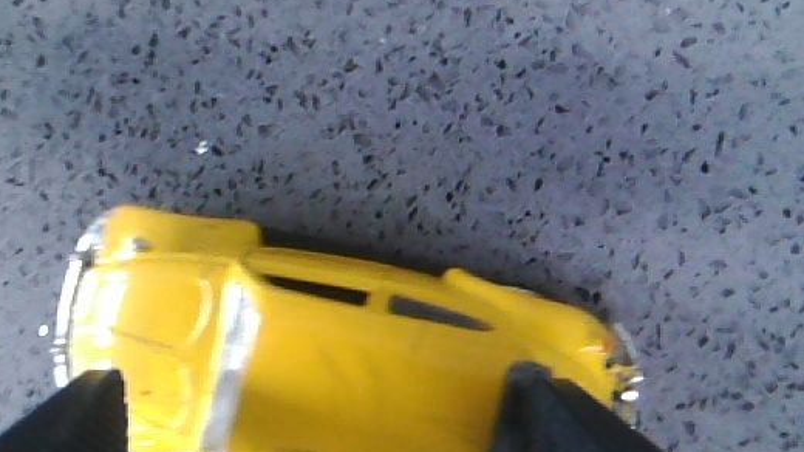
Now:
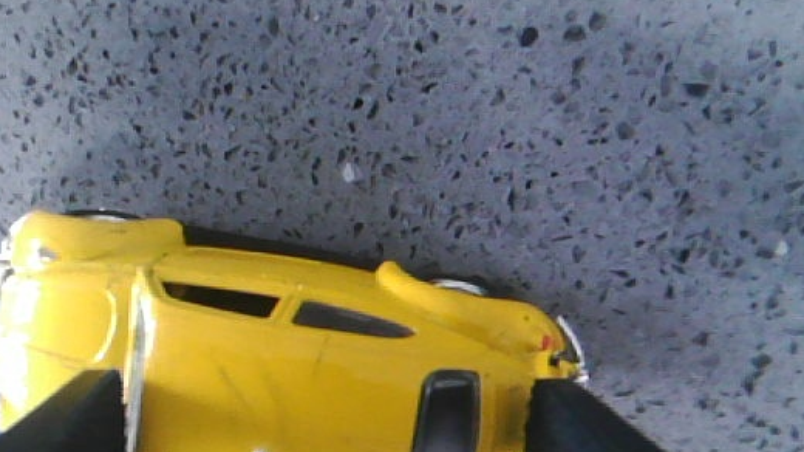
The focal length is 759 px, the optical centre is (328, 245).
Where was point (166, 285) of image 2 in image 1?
moved
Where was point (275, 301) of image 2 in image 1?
moved
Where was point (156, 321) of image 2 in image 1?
moved
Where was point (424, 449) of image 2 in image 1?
moved
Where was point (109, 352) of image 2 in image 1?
moved
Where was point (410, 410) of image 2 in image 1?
moved
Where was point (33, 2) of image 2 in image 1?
out of view
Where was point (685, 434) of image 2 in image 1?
out of view
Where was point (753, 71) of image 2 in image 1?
out of view
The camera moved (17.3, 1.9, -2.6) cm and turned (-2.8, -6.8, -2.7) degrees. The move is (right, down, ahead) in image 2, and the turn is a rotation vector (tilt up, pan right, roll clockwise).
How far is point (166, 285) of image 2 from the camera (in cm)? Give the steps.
In image 1: it moved, so can't triangulate
Depth ≈ 11.9 cm
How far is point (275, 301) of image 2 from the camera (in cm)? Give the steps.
In image 1: it moved, so can't triangulate
Depth ≈ 11.9 cm
